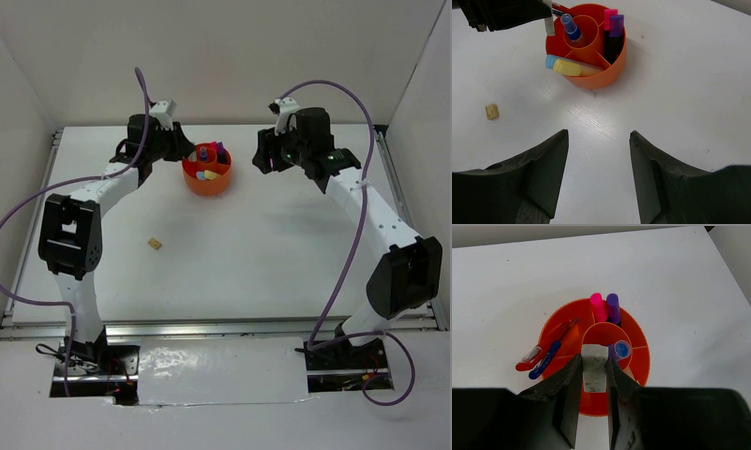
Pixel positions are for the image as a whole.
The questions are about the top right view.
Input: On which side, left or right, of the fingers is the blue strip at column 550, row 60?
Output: left
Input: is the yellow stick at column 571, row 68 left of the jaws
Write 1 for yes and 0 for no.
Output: 1
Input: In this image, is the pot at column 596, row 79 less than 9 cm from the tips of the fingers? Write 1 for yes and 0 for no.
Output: 0
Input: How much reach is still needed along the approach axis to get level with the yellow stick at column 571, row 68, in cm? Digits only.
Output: 16.9
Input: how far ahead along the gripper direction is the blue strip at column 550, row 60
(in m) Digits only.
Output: 0.175
